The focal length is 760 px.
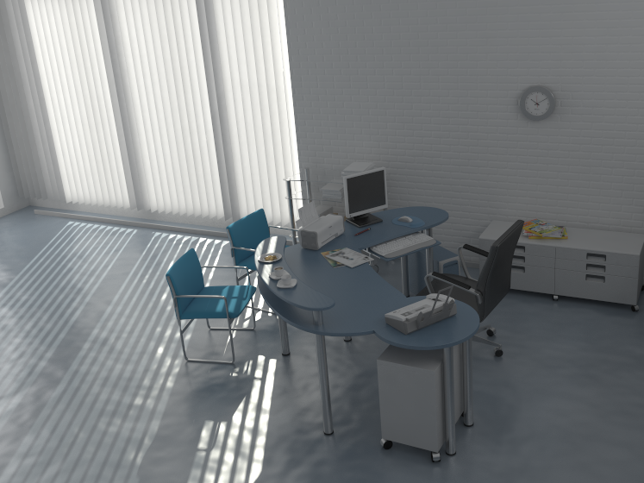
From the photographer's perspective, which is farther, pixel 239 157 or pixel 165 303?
pixel 239 157

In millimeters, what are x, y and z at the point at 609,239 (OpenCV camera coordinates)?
(2257, -17, 5971)

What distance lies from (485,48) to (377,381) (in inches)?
111

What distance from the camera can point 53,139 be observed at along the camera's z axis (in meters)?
8.87

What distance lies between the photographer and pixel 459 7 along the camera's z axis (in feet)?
20.0

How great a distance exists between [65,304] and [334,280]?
301cm

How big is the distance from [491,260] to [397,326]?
0.97 meters

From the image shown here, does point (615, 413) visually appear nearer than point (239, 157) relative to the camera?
Yes

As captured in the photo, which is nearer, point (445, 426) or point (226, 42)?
point (445, 426)

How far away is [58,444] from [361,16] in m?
4.12

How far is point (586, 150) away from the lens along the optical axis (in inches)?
238

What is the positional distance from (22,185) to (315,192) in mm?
4307

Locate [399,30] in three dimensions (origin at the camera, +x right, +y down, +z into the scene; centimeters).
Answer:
(65, -178, 640)

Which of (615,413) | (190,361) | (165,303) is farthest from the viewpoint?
(165,303)

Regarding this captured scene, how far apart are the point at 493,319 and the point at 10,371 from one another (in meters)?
3.70

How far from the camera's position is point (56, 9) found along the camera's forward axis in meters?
8.20

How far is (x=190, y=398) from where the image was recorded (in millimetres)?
5259

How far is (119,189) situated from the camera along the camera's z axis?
28.8 feet

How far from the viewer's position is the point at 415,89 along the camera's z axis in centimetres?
652

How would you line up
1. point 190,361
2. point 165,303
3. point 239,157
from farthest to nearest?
point 239,157, point 165,303, point 190,361

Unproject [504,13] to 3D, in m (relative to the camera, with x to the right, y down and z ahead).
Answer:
(1.43, -1.79, 5.94)

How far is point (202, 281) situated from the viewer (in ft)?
19.6

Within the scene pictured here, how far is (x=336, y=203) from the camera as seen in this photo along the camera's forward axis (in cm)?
733
